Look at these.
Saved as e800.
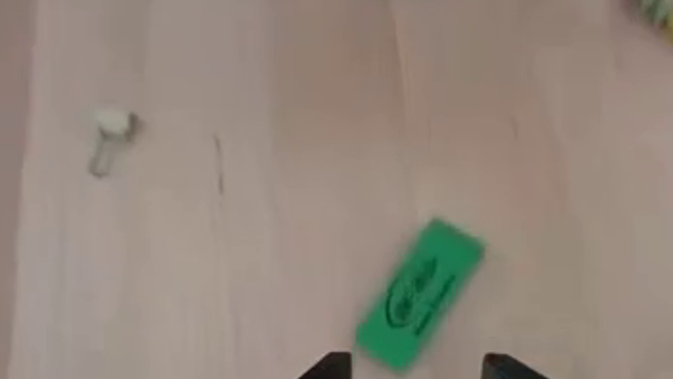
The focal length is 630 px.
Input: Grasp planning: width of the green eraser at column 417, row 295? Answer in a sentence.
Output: The width of the green eraser at column 417, row 295 is 2.0 cm.
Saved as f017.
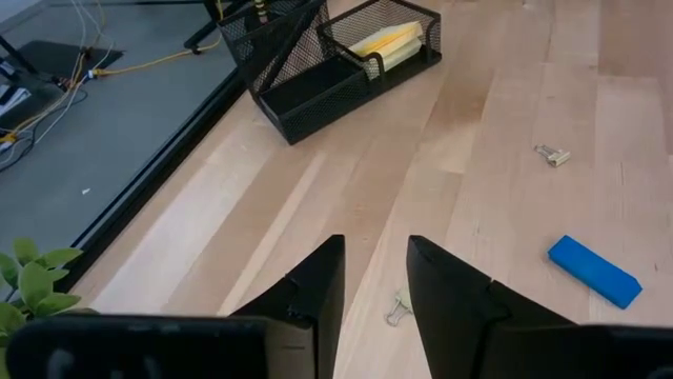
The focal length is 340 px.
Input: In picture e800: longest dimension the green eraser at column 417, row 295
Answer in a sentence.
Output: Based on the photo, the length of the green eraser at column 417, row 295 is estimated at 4.9 cm.
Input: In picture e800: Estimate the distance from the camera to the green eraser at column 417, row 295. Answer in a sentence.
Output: The distance between the lens and the green eraser at column 417, row 295 is 19.4 cm.
